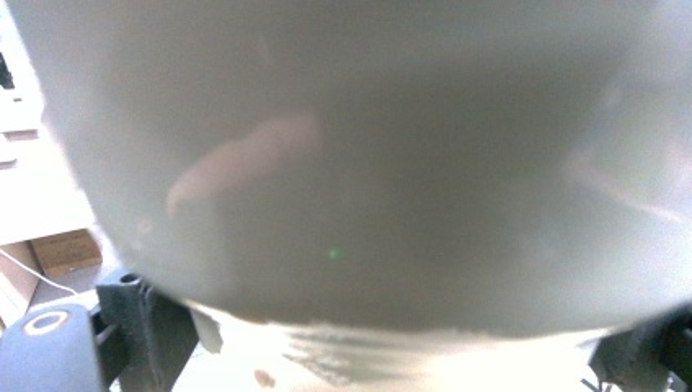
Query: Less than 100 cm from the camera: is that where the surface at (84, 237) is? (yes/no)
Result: No
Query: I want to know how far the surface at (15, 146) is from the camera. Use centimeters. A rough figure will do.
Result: 102 cm
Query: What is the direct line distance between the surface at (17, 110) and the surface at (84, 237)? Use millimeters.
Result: 702 mm
